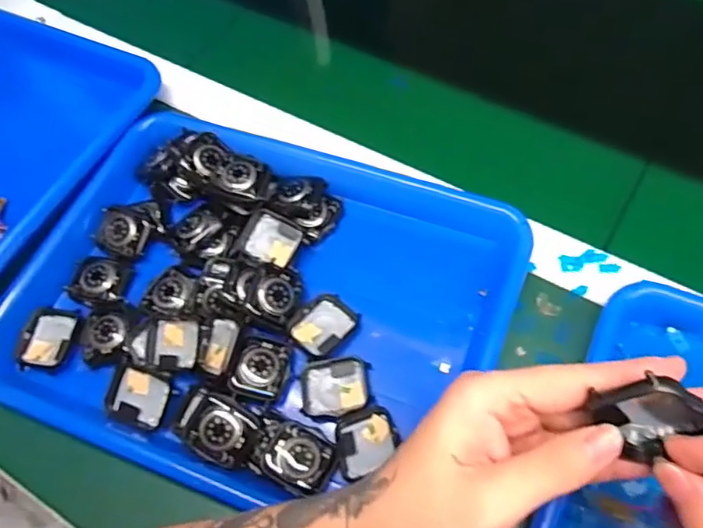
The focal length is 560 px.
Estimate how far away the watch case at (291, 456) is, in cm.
33.8
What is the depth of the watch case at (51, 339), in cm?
40.1
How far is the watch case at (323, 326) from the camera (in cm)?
38.5
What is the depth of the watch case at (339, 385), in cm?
36.5
